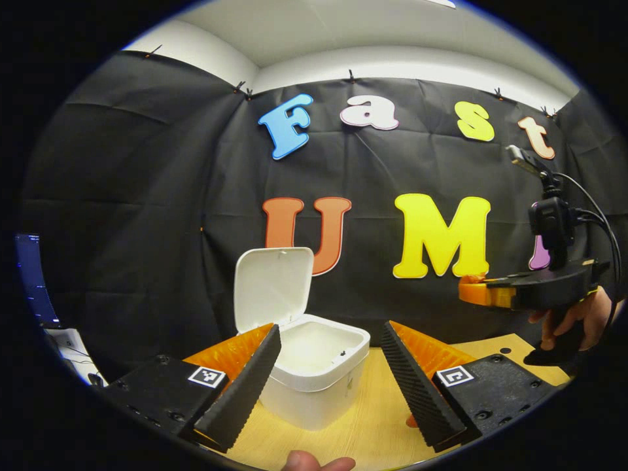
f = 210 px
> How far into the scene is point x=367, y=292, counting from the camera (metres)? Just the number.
0.609
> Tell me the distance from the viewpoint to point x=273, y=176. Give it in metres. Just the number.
0.737
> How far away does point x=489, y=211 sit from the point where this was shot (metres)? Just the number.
0.509
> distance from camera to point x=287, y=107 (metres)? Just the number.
0.761
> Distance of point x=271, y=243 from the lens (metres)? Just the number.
0.703
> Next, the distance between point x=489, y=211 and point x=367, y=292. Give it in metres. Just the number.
0.519
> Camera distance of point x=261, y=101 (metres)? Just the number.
0.809
